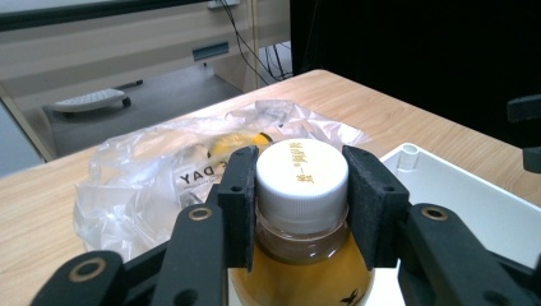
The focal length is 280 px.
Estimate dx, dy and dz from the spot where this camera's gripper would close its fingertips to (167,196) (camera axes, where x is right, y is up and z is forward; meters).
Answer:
(-0.118, -0.038, 0.176)

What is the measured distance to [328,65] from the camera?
1592mm

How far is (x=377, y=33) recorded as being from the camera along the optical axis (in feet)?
4.63

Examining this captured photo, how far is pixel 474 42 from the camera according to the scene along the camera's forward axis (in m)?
1.08

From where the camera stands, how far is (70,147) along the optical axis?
1.46 metres

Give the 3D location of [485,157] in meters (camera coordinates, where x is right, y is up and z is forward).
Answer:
(0.321, -0.006, 0.410)

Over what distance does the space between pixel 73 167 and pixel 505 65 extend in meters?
1.36

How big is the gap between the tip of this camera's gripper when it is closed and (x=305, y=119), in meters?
0.26

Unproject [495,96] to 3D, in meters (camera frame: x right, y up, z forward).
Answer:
(0.893, 0.227, 1.091)

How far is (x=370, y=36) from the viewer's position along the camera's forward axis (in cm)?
144.2

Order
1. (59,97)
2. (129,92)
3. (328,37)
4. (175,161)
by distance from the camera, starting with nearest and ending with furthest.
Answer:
1. (175,161)
2. (59,97)
3. (328,37)
4. (129,92)

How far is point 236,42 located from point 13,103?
104.1 cm

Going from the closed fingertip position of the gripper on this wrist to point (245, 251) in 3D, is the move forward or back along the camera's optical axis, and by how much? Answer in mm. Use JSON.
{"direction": "back", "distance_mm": 41}

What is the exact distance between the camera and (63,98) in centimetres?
120.3

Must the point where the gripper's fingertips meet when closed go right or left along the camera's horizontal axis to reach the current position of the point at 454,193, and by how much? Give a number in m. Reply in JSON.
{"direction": "right", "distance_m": 0.179}

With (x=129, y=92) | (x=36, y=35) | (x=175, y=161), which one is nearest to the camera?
(x=175, y=161)

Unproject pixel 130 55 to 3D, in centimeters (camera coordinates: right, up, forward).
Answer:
(-64.9, 45.3, 127.4)

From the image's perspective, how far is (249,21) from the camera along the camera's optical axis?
1.54 metres

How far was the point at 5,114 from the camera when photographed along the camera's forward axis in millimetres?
1086

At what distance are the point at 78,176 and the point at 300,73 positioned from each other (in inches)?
54.24

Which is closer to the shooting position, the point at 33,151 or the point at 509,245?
the point at 509,245

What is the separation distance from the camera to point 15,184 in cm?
38.6

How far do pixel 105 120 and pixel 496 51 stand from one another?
1.96 m

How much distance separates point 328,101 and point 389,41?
1.04 metres

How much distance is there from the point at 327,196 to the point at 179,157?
0.30 m

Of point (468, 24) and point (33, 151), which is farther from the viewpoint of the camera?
point (33, 151)

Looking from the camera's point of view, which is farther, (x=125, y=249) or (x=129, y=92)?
(x=129, y=92)
